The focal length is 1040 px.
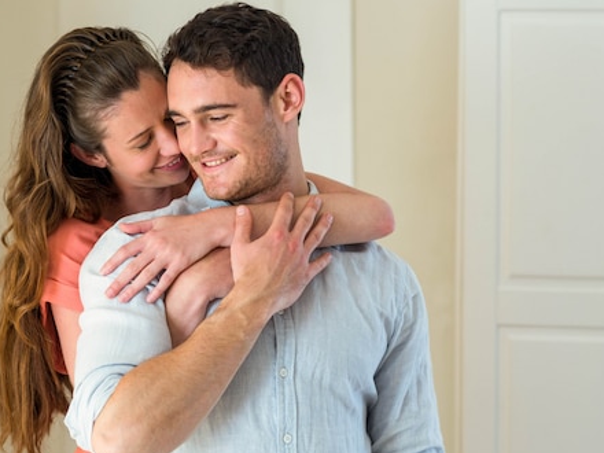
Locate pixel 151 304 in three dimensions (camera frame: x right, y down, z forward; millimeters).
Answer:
(-191, 98, 1314)

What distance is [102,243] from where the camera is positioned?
1.39 metres

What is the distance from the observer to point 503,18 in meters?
2.58

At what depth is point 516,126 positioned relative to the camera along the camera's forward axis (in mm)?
2591

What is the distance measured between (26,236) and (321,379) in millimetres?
526

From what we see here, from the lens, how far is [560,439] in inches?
102

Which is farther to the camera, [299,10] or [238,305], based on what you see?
[299,10]

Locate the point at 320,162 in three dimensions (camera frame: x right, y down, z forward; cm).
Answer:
(6, -19, 312)

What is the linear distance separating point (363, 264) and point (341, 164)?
5.45 ft

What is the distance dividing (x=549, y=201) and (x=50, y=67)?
4.71 feet

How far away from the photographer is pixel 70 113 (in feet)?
5.21

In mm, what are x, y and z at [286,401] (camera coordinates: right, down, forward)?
(-20, 226, 1339)

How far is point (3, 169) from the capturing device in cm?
313

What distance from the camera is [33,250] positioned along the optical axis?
1555 millimetres

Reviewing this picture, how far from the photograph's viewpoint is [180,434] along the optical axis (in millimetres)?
1214

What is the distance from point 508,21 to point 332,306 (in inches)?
55.0

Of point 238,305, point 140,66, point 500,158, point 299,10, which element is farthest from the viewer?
point 299,10

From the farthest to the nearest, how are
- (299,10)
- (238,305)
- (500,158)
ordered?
(299,10)
(500,158)
(238,305)

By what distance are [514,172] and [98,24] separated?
1.36 m

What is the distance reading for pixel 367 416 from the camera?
1479 millimetres

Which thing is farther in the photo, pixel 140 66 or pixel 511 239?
pixel 511 239

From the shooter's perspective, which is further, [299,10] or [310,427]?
[299,10]

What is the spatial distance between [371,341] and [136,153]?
1.52 feet
